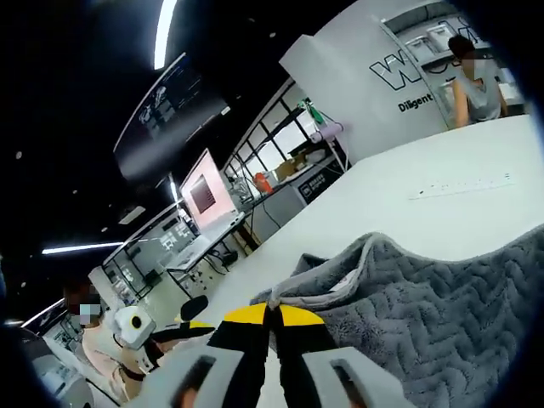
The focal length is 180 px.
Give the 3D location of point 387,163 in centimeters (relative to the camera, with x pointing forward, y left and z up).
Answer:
(61.1, -46.7, 22.5)

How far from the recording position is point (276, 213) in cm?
216.7

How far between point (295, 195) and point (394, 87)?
201.0 cm

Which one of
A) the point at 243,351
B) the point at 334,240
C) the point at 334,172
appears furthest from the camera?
the point at 334,172

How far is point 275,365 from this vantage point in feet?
0.50

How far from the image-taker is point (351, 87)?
5.670 ft

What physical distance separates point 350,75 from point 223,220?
7.855 feet

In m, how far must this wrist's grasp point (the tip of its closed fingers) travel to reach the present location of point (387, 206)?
0.32

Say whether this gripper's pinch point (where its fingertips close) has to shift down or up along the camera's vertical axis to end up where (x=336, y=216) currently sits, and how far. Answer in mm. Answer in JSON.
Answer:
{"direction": "up", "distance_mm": 59}

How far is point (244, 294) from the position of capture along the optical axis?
367 mm

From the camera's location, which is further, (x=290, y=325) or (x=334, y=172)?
(x=334, y=172)

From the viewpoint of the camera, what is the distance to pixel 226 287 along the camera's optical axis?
0.46 m

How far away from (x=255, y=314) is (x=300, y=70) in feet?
9.71

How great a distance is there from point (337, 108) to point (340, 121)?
0.21m

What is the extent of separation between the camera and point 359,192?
525mm

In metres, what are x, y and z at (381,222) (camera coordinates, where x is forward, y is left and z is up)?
(0.300, -0.205, -0.009)

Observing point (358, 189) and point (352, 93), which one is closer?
point (358, 189)

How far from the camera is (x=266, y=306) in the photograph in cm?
10.2

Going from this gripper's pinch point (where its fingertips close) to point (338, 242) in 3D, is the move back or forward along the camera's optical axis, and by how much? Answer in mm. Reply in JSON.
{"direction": "forward", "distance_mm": 213}

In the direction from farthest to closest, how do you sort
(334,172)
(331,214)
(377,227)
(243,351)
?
1. (334,172)
2. (331,214)
3. (377,227)
4. (243,351)

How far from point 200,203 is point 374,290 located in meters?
0.74

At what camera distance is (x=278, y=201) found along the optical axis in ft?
7.31

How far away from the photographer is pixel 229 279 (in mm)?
505

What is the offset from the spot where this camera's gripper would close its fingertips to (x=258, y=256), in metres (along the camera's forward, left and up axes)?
(0.417, 0.060, -0.064)

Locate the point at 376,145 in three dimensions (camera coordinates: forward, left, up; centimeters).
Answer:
(200.1, -139.3, 98.0)

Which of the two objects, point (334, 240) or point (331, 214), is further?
point (331, 214)

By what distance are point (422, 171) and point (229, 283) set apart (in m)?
0.62
